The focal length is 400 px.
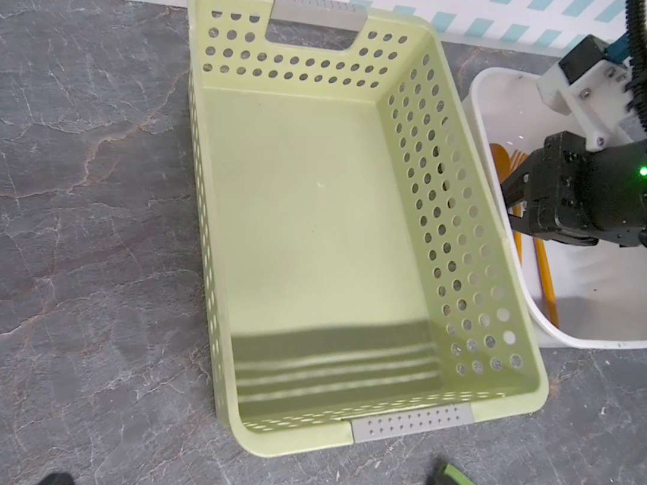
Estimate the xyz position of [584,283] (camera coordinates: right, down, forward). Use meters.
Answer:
(0.250, 0.041, 0.450)

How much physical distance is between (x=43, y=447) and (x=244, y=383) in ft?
0.433

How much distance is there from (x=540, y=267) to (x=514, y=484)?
0.192 m

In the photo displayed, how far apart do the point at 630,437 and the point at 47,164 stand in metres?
0.549

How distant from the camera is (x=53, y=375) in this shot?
224mm

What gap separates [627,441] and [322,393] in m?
0.302

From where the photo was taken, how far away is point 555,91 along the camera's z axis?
0.376m

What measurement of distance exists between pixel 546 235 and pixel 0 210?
1.325 ft

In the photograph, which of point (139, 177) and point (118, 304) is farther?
point (139, 177)

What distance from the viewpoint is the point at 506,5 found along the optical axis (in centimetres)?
56.8

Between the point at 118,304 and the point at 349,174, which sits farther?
the point at 349,174

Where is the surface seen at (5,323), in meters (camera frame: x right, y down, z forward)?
(-0.205, 0.048, 0.222)

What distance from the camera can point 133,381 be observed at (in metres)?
0.244

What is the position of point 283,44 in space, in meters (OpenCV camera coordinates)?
(-0.036, -0.153, 0.343)

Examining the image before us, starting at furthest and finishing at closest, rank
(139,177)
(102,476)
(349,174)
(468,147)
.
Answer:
(349,174) > (468,147) > (139,177) > (102,476)

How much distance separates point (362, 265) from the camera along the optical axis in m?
0.352

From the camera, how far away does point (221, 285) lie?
208 millimetres

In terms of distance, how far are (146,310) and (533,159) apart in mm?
327

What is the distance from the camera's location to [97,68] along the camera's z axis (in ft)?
1.037

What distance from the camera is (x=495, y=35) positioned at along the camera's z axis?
608 millimetres

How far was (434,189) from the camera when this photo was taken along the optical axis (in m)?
0.362

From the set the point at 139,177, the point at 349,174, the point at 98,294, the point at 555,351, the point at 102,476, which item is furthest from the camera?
the point at 555,351

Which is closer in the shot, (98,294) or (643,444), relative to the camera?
(98,294)
